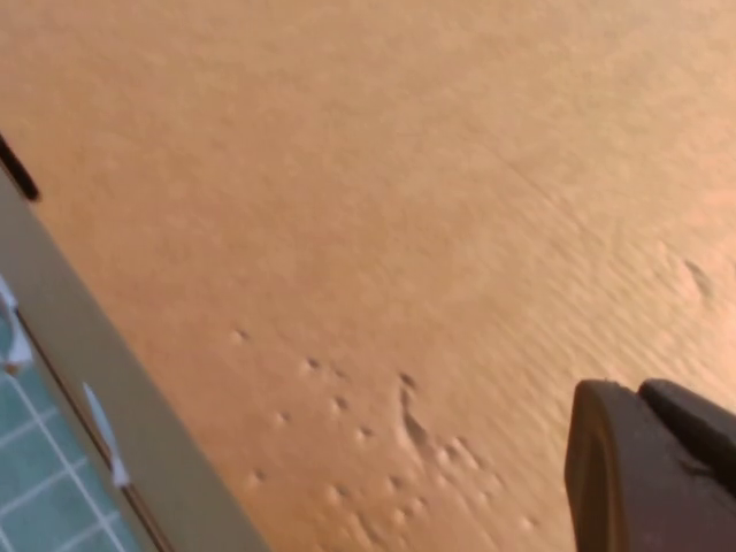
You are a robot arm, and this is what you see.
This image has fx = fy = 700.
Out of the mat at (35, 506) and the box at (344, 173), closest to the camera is the box.
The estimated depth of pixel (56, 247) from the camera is 17.3 cm.
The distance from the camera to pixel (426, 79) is 22.5 cm.
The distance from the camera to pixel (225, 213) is 18.2 cm.
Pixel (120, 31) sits 22.1 cm from the camera.
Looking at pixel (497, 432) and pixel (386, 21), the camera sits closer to pixel (497, 432).
